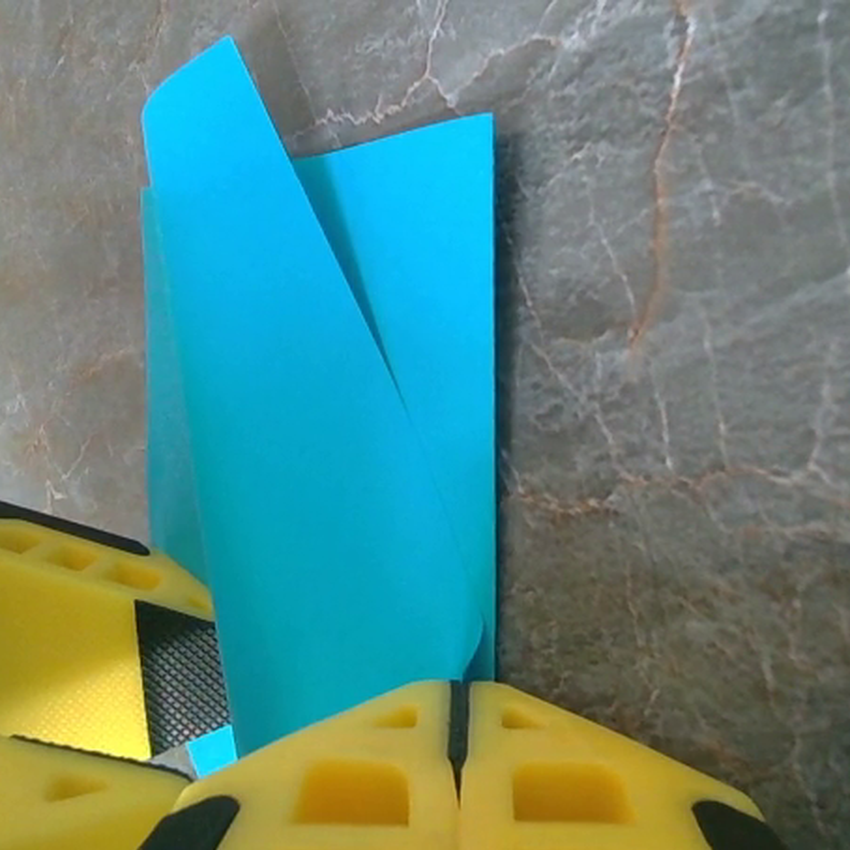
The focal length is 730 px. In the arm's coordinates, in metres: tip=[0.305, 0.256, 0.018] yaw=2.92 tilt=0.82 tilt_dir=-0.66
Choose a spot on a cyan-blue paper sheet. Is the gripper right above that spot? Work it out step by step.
Cyan-blue paper sheet: pixel (322, 407)
Going straight down, the gripper lands at: (481, 711)
Offset right in the picture ≈ -0.024 m
Offset up in the picture ≈ 0.039 m
Picture right, in the arm's axes = (cos(yaw), sin(yaw)) = (cos(2.92), sin(2.92)) = (-0.976, 0.220)
Picture up, in the arm's axes = (-sin(yaw), cos(yaw)) = (-0.220, -0.976)
Move = offset right × picture right + offset up × picture up = -0.024 × (-0.976, 0.220) + 0.039 × (-0.220, -0.976) = (0.015, -0.043) m
New position = tip + move = (0.305, 0.256) + (0.015, -0.043) = (0.320, 0.213) m
Distance to move = √(0.015² + (-0.043)²) = 0.046 m
Lined up (within 0.02 m)? 0.046 ≥ 0.02, so no
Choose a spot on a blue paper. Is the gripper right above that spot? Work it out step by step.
Blue paper: pixel (349, 600)
Going straight down, the gripper lands at: (481, 711)
Offset right in the picture ≈ -0.019 m
Offset up in the picture ≈ 0.012 m
Picture right, in the arm's axes = (cos(yaw), sin(yaw)) = (cos(2.92), sin(2.92)) = (-0.976, 0.220)
Picture up, in the arm's axes = (-sin(yaw), cos(yaw)) = (-0.220, -0.976)
Move = offset right × picture right + offset up × picture up = -0.019 × (-0.976, 0.220) + 0.012 × (-0.220, -0.976) = (0.016, -0.016) m
New position = tip + move = (0.305, 0.256) + (0.016, -0.016) = (0.321, 0.240) m
Distance to move = √(0.016² + (-0.016)²) = 0.023 m
Lined up (within 0.02 m)? 0.023 ≥ 0.02, so no
